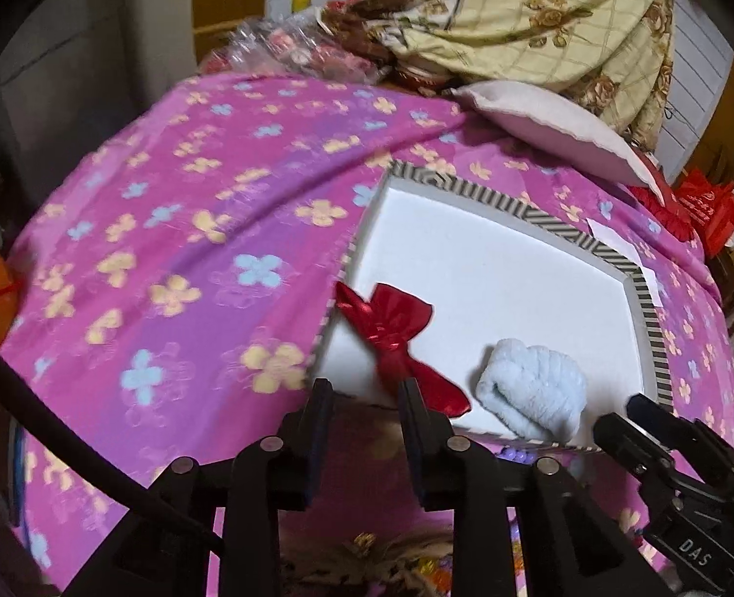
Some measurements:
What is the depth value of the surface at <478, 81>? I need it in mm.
Estimated at 566 mm.
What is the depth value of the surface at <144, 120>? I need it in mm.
Estimated at 384 mm.
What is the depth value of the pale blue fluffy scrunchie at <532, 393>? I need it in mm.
Estimated at 158 mm.
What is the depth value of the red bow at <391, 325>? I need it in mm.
Estimated at 183 mm.
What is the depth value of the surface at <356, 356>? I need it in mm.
Estimated at 197 mm.
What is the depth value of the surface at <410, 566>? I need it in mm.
Estimated at 111 mm.
